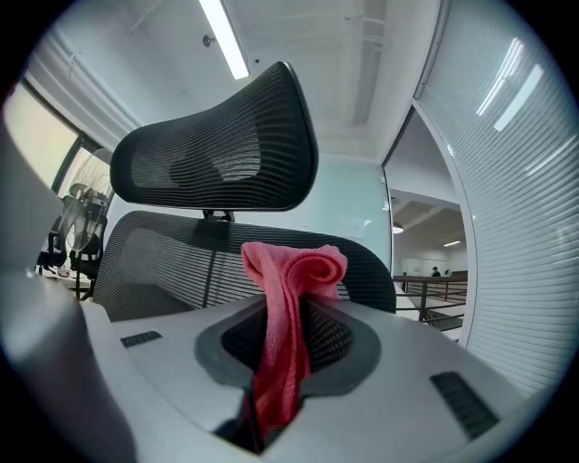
Report the depth value at the point at x=347, y=127. I need it in inches. 75.6
What's the as-the-crow-flies distance from the cloth at x=291, y=271 to the point at x=246, y=204? I need it in inches. 3.1
Depth of the cloth at x=291, y=271 from the viewer? I need it in inches. 3.8
